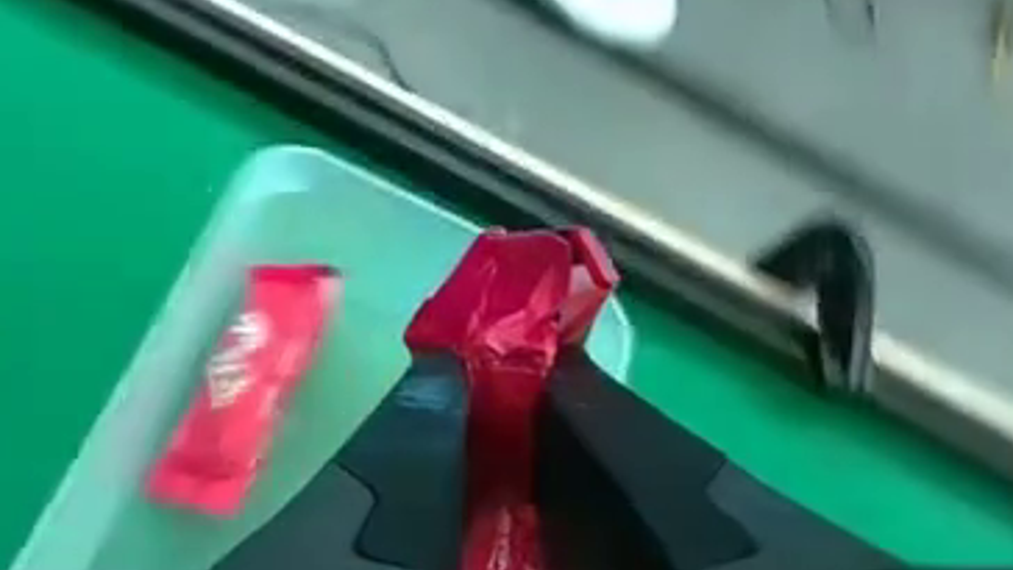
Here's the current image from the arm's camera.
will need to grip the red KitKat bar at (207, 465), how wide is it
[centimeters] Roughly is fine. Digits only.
3
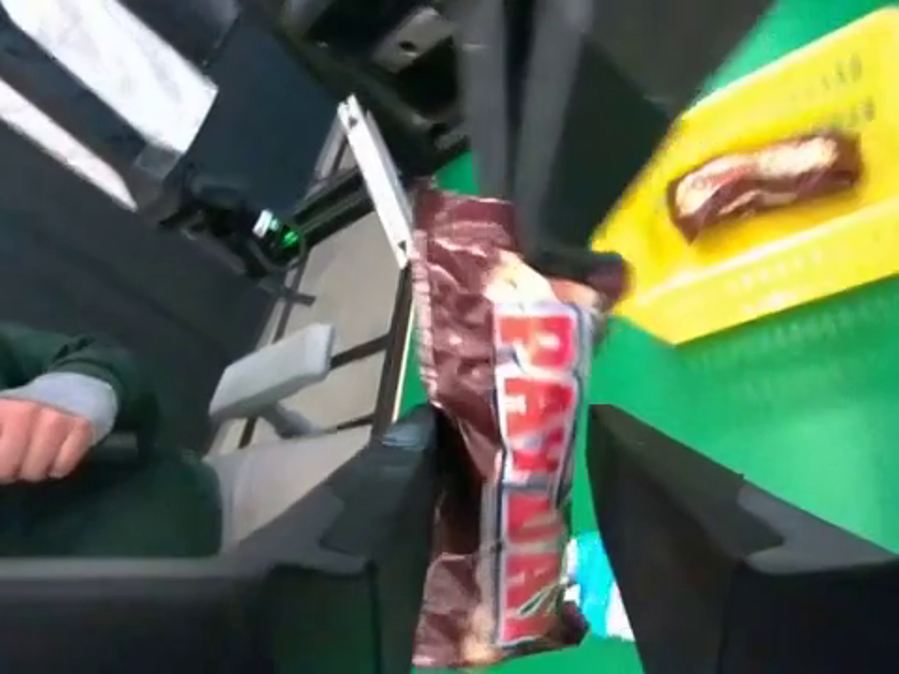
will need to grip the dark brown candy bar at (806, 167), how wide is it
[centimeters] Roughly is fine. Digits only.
3
